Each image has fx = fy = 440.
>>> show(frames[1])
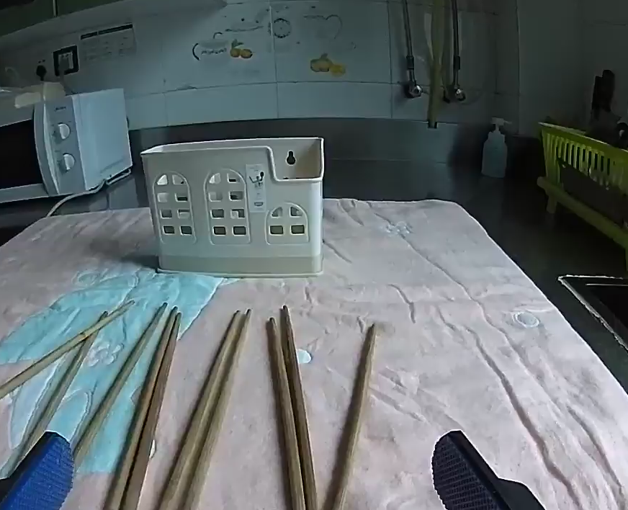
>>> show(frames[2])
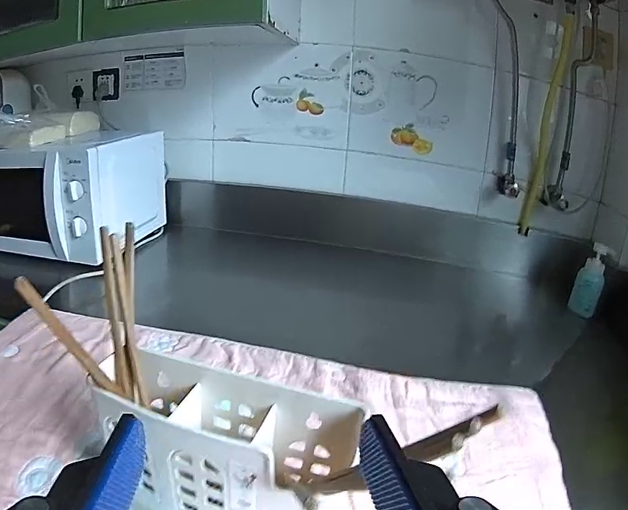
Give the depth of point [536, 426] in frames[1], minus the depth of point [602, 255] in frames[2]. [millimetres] -560 mm
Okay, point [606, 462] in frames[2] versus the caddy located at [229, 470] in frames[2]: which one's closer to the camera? The caddy located at [229, 470] in frames[2]
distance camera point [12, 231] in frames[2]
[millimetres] About 828 mm
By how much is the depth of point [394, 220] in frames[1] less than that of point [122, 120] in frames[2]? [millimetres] 405 mm
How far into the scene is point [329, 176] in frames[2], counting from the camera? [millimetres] About 1055 mm
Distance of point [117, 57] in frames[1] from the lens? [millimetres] About 1149 mm
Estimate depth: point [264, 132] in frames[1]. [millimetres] About 1247 mm
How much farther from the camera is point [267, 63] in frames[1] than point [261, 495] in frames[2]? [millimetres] 934 mm
